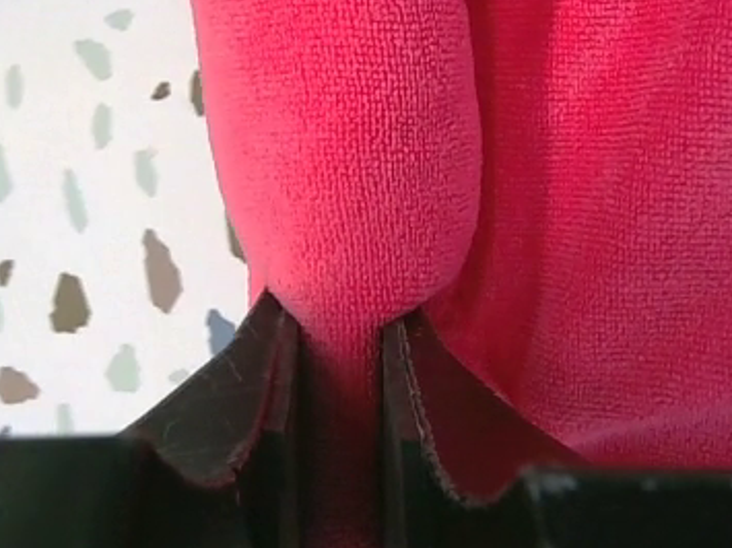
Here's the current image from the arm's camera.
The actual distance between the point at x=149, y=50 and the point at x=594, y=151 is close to 0.11m.
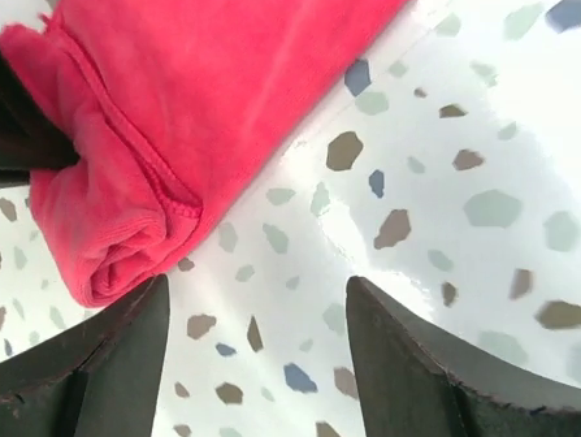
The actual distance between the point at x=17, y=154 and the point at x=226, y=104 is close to 0.10m.
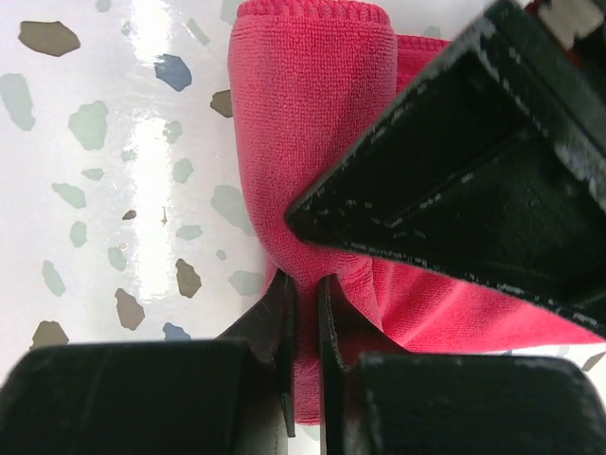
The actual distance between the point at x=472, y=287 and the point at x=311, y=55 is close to 0.14m.
